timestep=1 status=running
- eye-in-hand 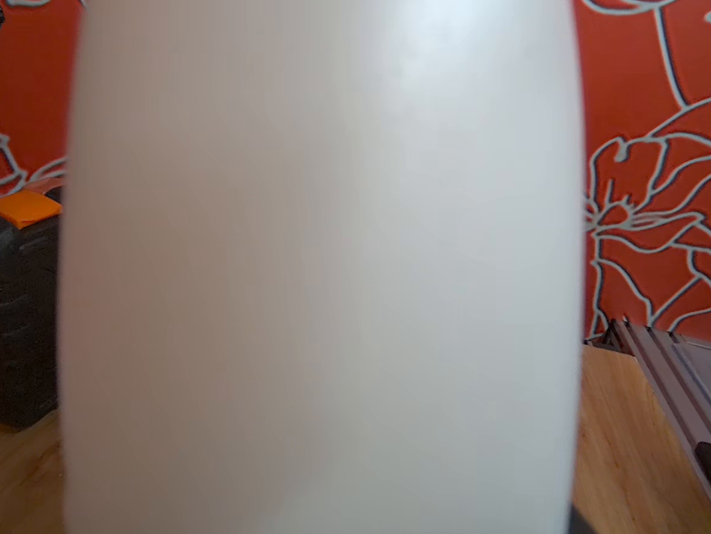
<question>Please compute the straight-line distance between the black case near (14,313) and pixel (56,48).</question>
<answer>12.6 inches.</answer>
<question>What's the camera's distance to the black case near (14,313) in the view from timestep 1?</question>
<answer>11.7 inches.</answer>
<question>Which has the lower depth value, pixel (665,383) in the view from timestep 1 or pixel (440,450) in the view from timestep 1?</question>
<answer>Pixel (440,450) in the view from timestep 1.</answer>
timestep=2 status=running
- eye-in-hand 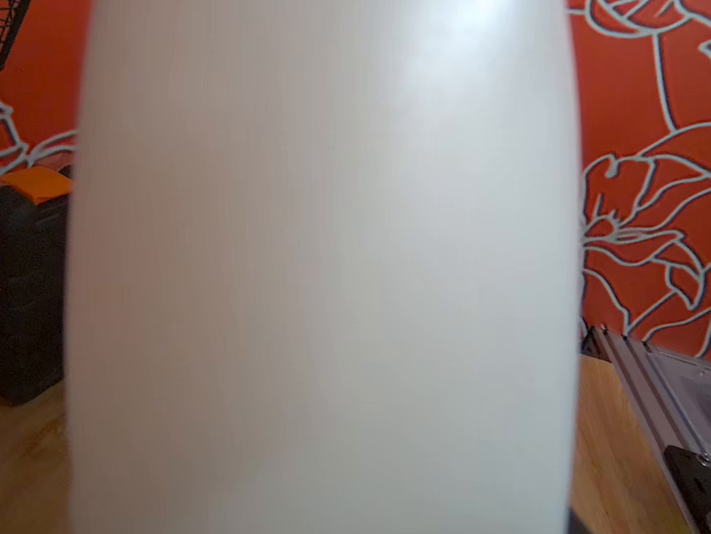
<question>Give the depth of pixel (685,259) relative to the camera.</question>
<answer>23.3 inches.</answer>
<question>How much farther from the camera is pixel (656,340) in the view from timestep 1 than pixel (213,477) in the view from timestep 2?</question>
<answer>21.3 inches.</answer>
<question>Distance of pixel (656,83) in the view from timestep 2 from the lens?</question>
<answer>20.0 inches.</answer>
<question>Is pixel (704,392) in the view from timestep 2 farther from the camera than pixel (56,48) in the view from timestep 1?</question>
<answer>Yes.</answer>
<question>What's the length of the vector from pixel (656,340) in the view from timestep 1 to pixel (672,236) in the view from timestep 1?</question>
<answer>5.5 inches.</answer>
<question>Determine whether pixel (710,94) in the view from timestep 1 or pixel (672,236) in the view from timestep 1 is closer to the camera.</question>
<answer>Pixel (710,94) in the view from timestep 1.</answer>
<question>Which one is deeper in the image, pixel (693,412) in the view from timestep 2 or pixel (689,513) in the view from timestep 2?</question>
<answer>Pixel (693,412) in the view from timestep 2.</answer>
